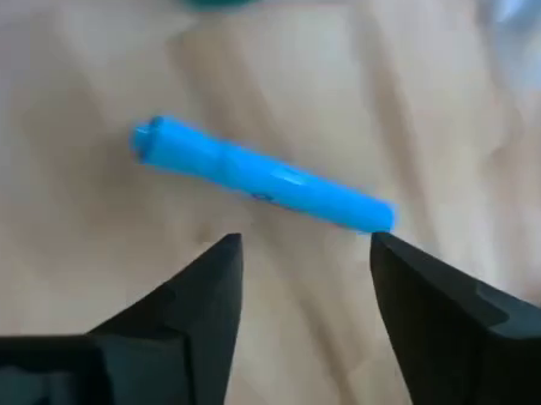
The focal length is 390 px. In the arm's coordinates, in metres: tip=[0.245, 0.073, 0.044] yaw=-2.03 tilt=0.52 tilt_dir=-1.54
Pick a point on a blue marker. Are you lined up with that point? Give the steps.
Blue marker: pixel (260, 189)
Where the gripper would land: (241, 218)
Offset right in the picture ~ 0.003 m
Offset up in the picture ~ 0.013 m
Picture right, in the arm's axes = (cos(yaw), sin(yaw)) = (cos(-2.03), sin(-2.03)) = (-0.443, -0.896)
Picture up, in the arm's axes = (-sin(yaw), cos(yaw)) = (0.896, -0.443)
Move = offset right * picture right + offset up * picture up = 0.003 * (-0.443, -0.896) + 0.013 * (0.896, -0.443) = (0.010, -0.008) m
Goal = tip + move = (0.245, 0.073) + (0.010, -0.008) = (0.255, 0.065) m
Distance to move = sqrt(0.010**2 + (-0.008)**2) = 0.013 m
Lined up (within 0.02 m)? 0.013 < 0.02, so yes
